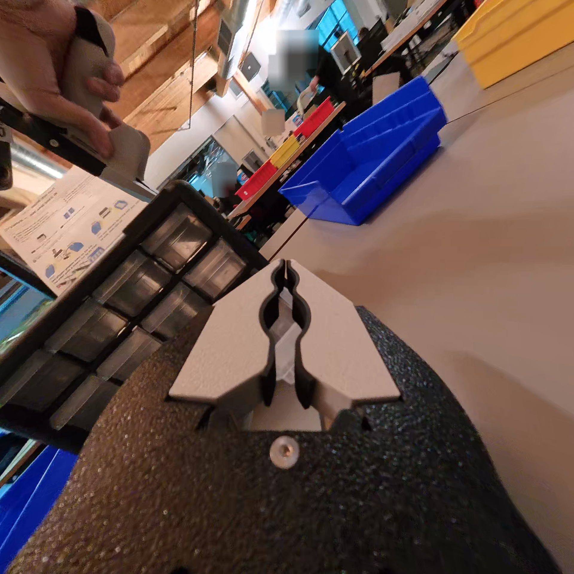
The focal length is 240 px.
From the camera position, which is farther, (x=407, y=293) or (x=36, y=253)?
(x=36, y=253)

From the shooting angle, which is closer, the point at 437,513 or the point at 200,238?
the point at 437,513

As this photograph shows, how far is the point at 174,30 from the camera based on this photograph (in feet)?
13.552

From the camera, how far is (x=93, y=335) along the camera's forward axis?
0.730 ft

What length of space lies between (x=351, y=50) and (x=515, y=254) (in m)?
3.841

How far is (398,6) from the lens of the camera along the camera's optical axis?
301.4cm

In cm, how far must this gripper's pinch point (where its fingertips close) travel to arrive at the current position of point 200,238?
12.2

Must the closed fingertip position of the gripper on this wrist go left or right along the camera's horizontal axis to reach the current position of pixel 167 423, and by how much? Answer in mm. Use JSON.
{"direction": "left", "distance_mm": 29}

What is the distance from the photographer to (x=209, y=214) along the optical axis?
0.736 feet

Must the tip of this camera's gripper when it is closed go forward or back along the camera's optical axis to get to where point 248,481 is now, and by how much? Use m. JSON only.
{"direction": "back", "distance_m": 0.107}

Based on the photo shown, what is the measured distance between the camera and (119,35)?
3.302 m

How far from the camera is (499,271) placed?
18.3cm

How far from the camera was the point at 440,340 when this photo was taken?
17.9 centimetres

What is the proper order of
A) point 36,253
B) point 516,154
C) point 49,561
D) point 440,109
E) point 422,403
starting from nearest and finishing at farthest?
point 49,561, point 422,403, point 516,154, point 440,109, point 36,253

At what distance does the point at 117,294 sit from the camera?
0.719ft

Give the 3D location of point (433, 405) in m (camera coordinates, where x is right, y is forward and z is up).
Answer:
(0.038, 0.063, -0.031)

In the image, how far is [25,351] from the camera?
0.201m

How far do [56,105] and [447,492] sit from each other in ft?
1.076

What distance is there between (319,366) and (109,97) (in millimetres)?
317

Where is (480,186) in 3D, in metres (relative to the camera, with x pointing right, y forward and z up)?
(0.209, 0.261, 0.109)

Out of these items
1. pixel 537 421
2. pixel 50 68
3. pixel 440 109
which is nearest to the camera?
pixel 537 421

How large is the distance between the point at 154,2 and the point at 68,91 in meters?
5.185

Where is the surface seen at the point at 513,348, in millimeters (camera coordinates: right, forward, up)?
(137, 145, -37)

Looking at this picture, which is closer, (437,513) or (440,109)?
(437,513)

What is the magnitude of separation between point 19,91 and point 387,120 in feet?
1.631

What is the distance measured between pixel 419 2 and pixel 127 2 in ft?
12.014

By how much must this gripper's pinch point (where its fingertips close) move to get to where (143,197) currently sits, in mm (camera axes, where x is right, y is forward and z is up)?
(-157, 112, 84)
